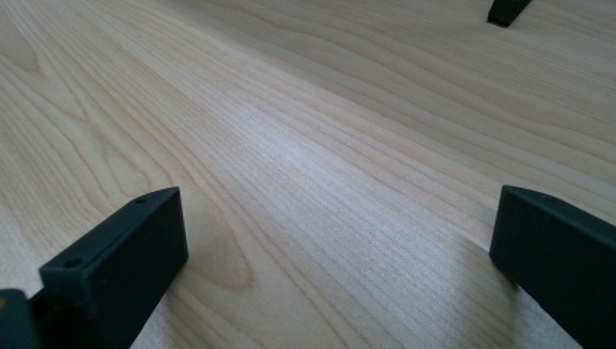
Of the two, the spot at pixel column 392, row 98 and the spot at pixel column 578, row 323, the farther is the spot at pixel column 392, row 98.
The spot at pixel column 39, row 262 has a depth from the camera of 13 centimeters.
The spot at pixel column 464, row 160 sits 17 centimeters from the camera.
